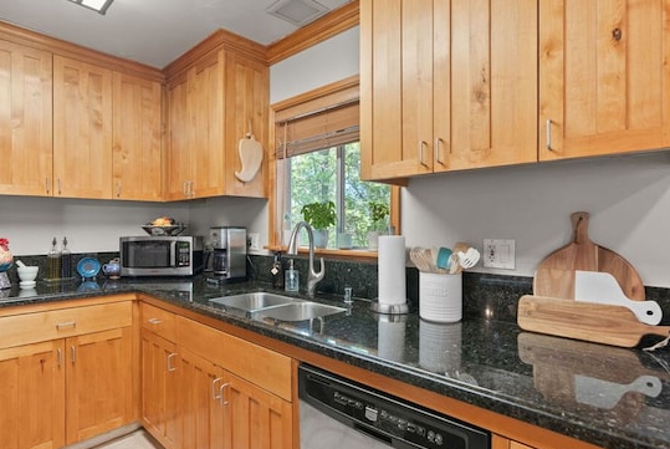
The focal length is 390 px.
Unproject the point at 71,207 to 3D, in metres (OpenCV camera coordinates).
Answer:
(-1.85, -0.12, 2.71)

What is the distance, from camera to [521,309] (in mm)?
1393

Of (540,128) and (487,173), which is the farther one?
(487,173)

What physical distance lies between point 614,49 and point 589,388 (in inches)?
33.1

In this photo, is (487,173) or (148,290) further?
(148,290)

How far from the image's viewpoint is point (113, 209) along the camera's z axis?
293cm

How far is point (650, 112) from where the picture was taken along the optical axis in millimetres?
991

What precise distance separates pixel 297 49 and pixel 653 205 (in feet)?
6.24

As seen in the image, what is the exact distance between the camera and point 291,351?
1345 millimetres

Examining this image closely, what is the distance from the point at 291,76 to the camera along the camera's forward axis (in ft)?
7.91

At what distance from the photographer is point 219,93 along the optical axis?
237 cm

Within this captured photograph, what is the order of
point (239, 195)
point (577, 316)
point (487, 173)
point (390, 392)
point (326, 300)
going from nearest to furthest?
point (390, 392)
point (577, 316)
point (487, 173)
point (326, 300)
point (239, 195)

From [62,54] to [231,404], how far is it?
2.35m

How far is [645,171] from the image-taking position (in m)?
1.23

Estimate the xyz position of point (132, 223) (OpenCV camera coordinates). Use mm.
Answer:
(-1589, -9, 3032)

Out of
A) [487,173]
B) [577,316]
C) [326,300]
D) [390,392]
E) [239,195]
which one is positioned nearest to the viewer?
[390,392]

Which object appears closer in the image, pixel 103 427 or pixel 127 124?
pixel 103 427

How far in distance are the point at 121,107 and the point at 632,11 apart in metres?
2.80

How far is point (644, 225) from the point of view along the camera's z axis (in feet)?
4.06

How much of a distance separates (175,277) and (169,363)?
2.71ft

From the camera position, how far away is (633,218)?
1252 millimetres

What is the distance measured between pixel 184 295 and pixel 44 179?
1246mm

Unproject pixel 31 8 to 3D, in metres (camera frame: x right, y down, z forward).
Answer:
(-1.58, -1.13, 2.01)
